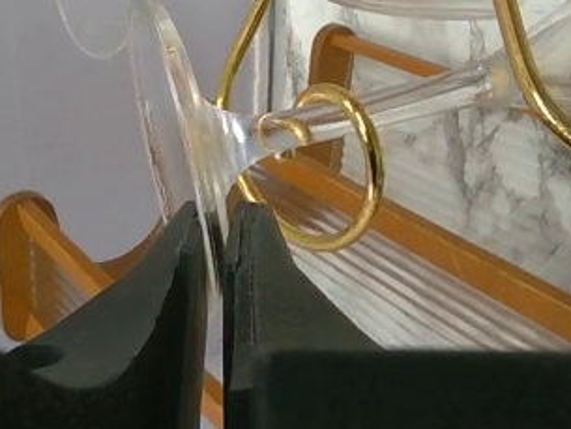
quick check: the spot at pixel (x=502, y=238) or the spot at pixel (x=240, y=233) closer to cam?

Pretty sure it's the spot at pixel (x=240, y=233).

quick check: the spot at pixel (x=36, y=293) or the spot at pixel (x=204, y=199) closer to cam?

Pretty sure it's the spot at pixel (x=204, y=199).

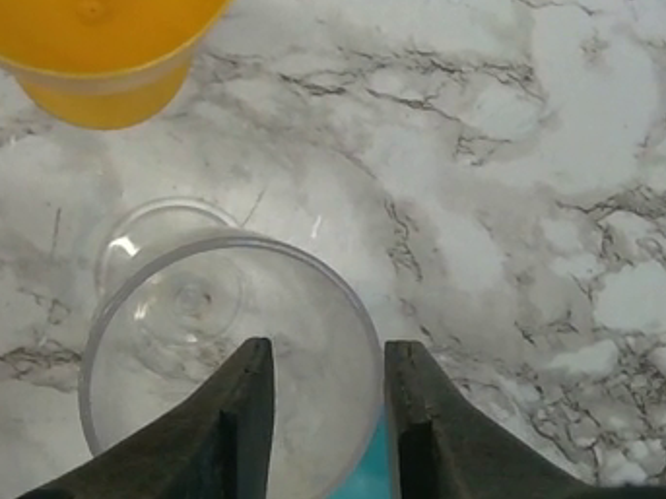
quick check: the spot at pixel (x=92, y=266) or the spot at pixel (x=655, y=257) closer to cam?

Pretty sure it's the spot at pixel (x=92, y=266).

